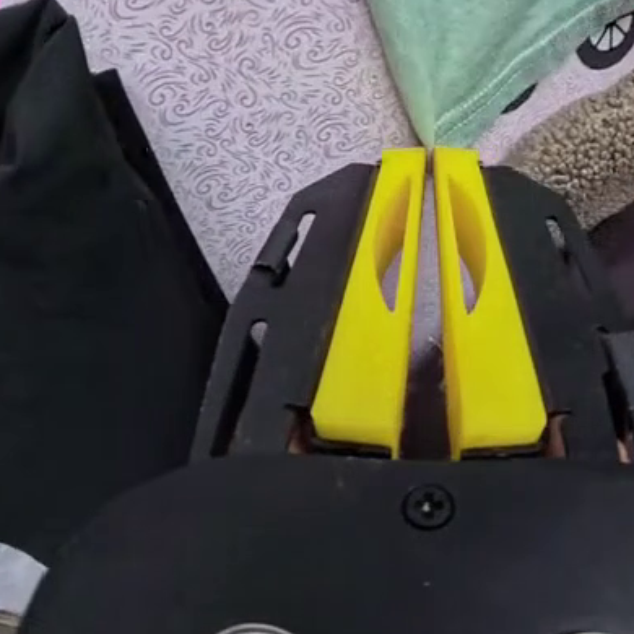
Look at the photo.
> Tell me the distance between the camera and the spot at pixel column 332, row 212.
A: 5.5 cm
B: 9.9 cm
B
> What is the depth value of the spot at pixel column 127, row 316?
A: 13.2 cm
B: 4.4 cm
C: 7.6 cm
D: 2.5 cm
A
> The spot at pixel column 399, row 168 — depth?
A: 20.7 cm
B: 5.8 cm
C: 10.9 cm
C
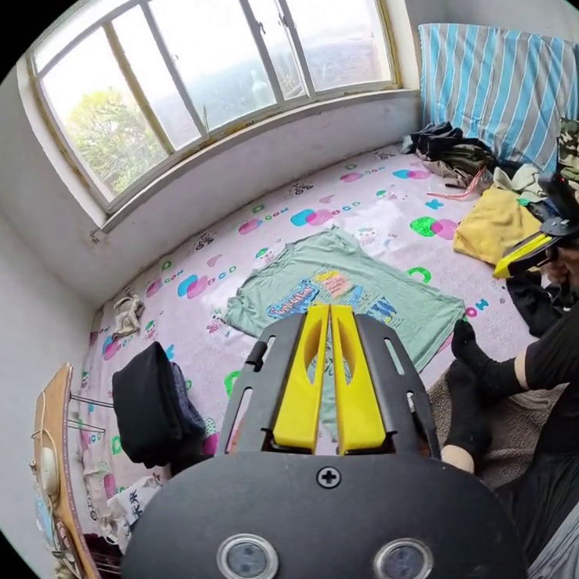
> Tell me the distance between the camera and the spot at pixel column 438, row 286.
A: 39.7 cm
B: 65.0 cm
B
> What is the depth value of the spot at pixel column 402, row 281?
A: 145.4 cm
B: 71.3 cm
B
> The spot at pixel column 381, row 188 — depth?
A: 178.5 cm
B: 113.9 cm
B
